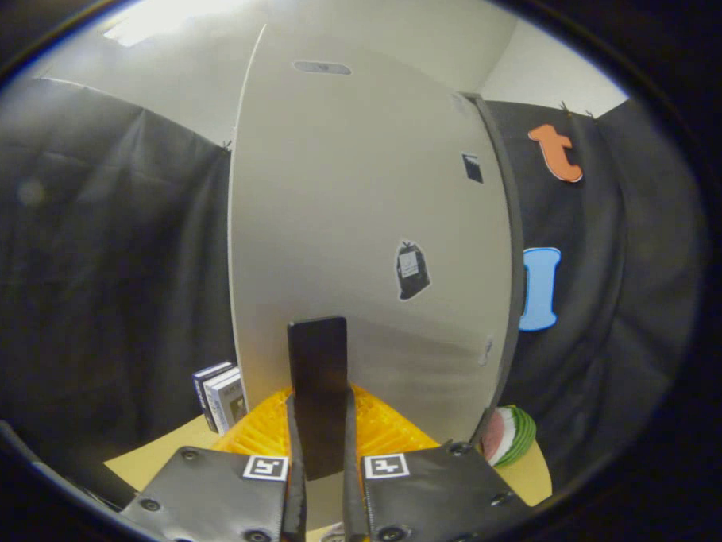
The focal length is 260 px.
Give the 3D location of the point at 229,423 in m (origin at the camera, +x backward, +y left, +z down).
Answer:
(-0.538, 0.353, 0.489)

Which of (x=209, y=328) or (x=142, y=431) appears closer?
(x=142, y=431)

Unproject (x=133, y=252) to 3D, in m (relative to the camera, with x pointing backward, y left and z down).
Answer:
(-0.576, 0.696, -0.079)

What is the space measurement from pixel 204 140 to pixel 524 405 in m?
1.81

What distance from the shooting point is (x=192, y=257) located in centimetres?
80.8

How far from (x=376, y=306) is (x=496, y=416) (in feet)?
2.44

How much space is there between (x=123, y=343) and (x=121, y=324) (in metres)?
0.07

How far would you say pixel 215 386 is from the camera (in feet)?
1.72

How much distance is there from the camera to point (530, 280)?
2.315ft

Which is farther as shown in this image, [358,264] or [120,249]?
[120,249]

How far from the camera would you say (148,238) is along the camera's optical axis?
636 mm

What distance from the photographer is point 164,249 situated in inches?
27.47

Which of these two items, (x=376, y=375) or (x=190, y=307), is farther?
(x=190, y=307)

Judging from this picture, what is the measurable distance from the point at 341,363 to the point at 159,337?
0.83 metres

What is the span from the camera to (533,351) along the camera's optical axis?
0.71 m

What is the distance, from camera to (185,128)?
742mm

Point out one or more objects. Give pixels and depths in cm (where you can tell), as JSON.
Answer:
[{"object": "flat black door handle", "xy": [318, 375], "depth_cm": 12.9}, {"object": "watermelon-slice toy", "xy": [508, 435], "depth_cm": 46.4}, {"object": "dark edge strip", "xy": [510, 248]}, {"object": "white shoe cabinet door", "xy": [360, 216]}]

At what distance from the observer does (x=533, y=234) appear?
2.262 feet
